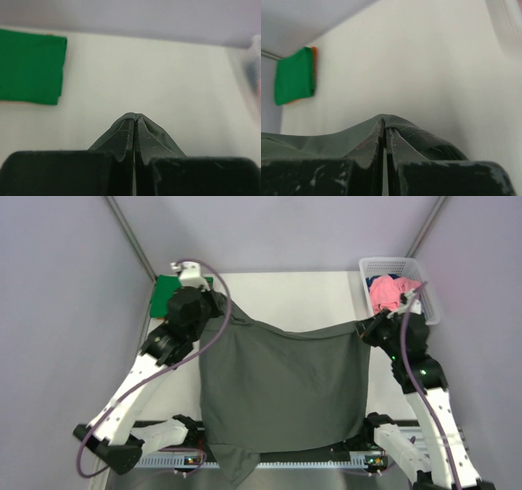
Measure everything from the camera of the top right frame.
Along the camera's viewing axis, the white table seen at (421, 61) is 0.47 m out.
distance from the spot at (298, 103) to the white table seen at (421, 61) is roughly 0.59 m
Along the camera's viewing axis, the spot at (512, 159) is 0.32 m out.
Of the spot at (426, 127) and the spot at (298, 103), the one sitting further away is the spot at (298, 103).
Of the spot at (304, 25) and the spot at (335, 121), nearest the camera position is the spot at (335, 121).
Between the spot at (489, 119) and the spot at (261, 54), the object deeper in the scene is the spot at (261, 54).
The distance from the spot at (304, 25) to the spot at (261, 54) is 0.32 m.
